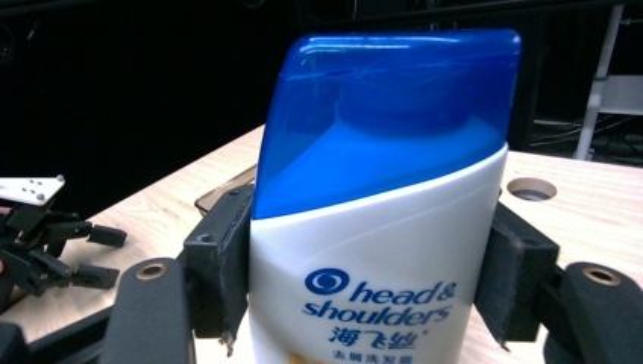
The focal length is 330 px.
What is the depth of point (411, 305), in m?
0.073
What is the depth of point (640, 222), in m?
0.308
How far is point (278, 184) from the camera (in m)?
0.070
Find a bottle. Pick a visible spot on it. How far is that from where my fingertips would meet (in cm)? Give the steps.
Where the fingertips would meet: pixel (347, 201), depth ≈ 11.2 cm
Bottle: pixel (379, 228), depth ≈ 6.7 cm
Forward = object depth - fingertip depth = 6.7 - 11.2 = -4.5 cm
Right of the fingertips ≈ 0.3 cm
Down from the fingertips ≈ 0.3 cm
Straight-line distance = √(forward² + right² + down²) = √((-4.5)² + 0.3² + 0.3²) = 4.5 cm
